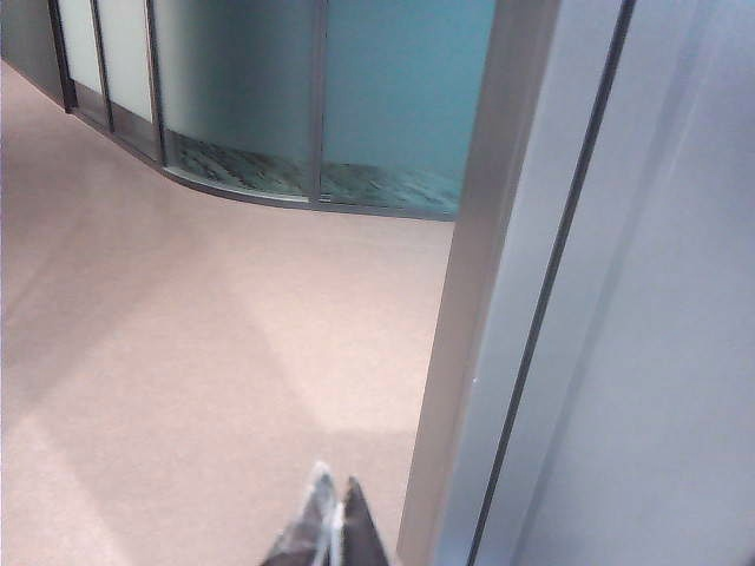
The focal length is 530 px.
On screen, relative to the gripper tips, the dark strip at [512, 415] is higher.
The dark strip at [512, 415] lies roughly 21.8 cm from the fingertips.
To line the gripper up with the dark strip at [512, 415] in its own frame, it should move 7.7 cm to the right and 12.7 cm down.
